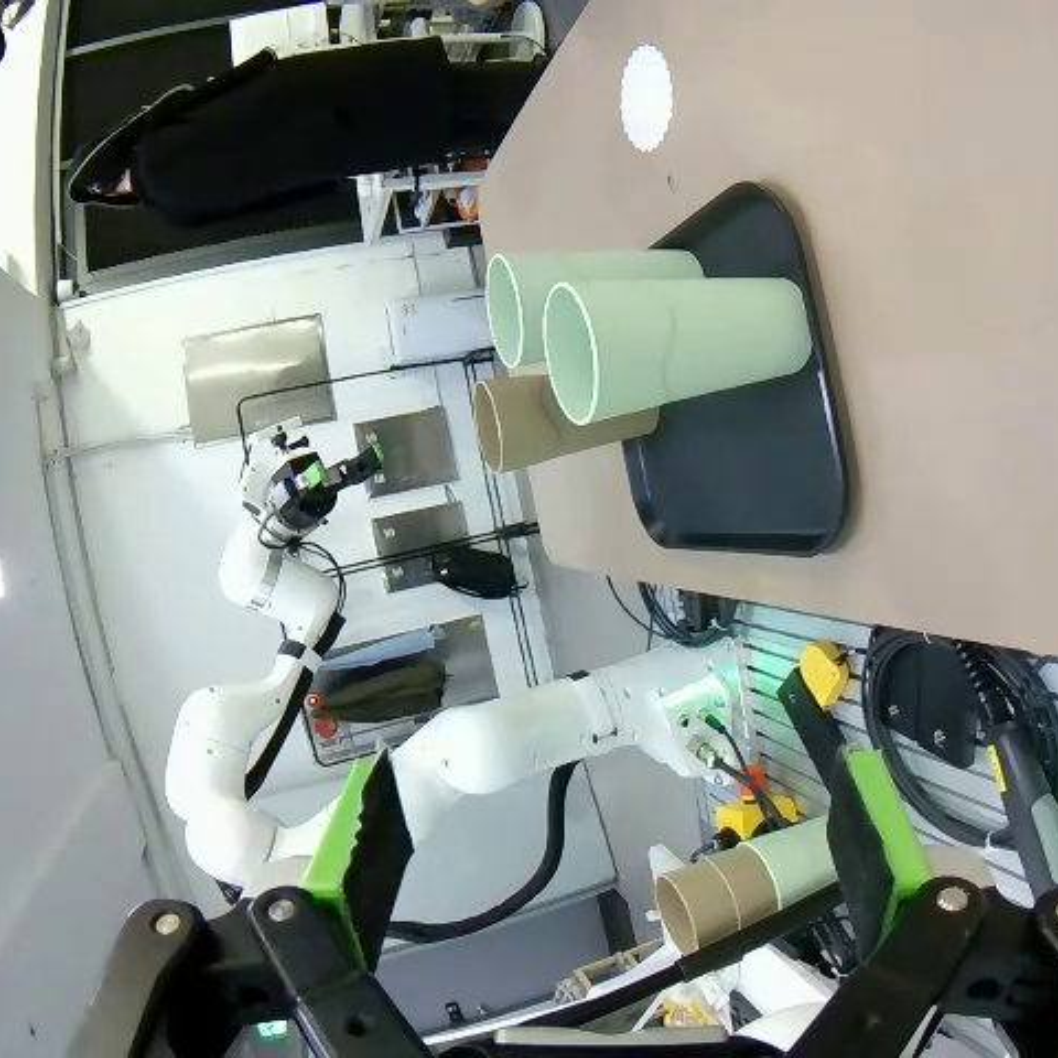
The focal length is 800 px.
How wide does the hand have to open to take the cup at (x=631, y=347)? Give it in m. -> A grasp on the cup at (x=631, y=347) requires a jaw opening of about 0.072 metres.
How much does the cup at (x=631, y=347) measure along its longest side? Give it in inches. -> Tip to tip, the cup at (x=631, y=347) measures about 6.6 inches.
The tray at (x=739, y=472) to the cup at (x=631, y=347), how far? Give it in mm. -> The distance from the tray at (x=739, y=472) to the cup at (x=631, y=347) is 218 millimetres.
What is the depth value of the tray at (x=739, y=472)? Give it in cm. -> The tray at (x=739, y=472) lies at roughly 62.9 centimetres from the camera.
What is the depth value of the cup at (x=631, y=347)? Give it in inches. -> The cup at (x=631, y=347) lies at roughly 17.3 inches from the camera.
